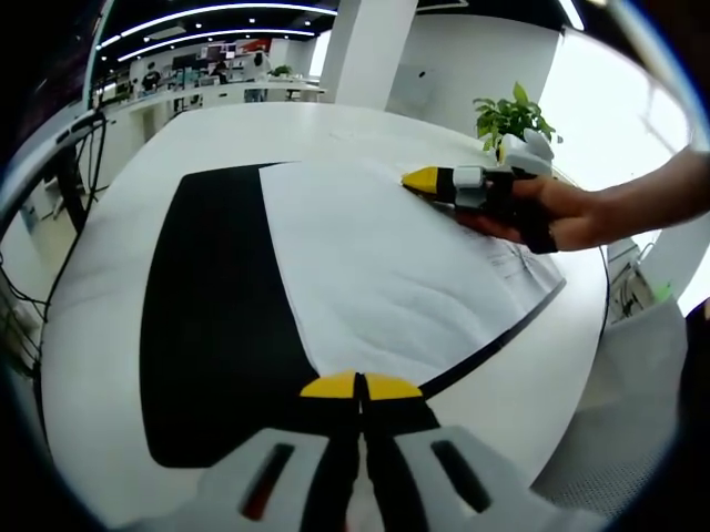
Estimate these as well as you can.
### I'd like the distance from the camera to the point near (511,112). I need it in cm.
61.6 cm

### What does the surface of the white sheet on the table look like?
Plain white with faint wrinkles

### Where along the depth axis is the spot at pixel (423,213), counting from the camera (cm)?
25.9 cm

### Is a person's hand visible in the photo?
Yes, a hand reaches in from the right side.

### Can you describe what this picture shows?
A wide-angle view from a gripper with yellow tips shows a white cloth-like sheet partly covering a black mat on a white table, while a hand holds another yellow-tipped gripper at the sheet's edge in an office.

